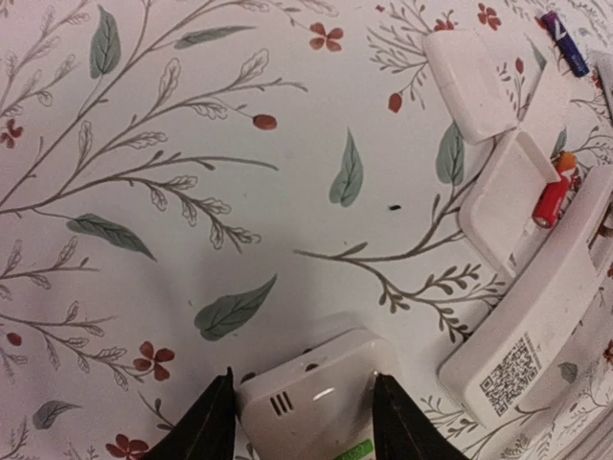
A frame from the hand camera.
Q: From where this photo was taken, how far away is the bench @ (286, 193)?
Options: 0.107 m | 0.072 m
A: 0.107 m
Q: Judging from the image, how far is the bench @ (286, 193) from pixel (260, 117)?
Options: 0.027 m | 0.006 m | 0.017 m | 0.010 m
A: 0.027 m
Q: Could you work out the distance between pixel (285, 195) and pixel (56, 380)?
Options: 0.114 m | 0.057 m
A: 0.114 m
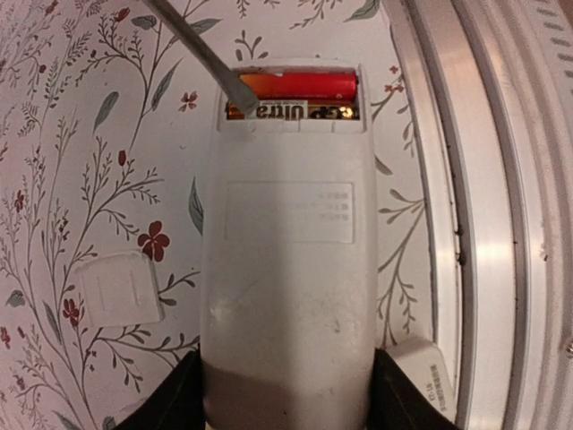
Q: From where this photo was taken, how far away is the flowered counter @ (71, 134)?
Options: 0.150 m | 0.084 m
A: 0.150 m
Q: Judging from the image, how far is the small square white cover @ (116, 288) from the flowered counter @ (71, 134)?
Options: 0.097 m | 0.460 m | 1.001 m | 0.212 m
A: 0.097 m
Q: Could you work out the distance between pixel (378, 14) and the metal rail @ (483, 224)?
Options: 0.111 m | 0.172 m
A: 0.111 m
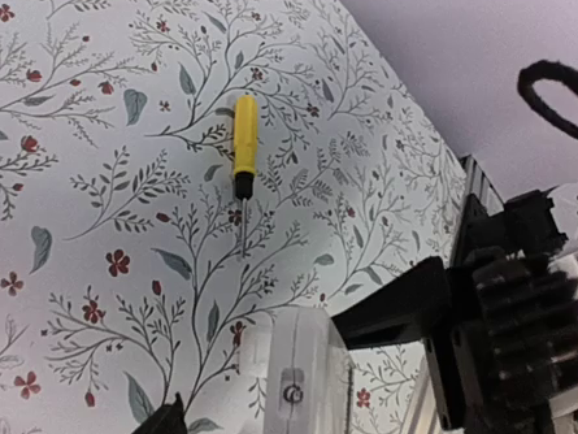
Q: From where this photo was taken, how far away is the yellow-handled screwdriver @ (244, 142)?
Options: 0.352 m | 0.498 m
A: 0.352 m
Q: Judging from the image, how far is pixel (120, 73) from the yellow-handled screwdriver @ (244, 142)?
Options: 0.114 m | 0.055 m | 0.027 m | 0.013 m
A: 0.114 m
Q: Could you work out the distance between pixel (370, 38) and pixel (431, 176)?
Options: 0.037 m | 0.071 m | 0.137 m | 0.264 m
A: 0.264 m
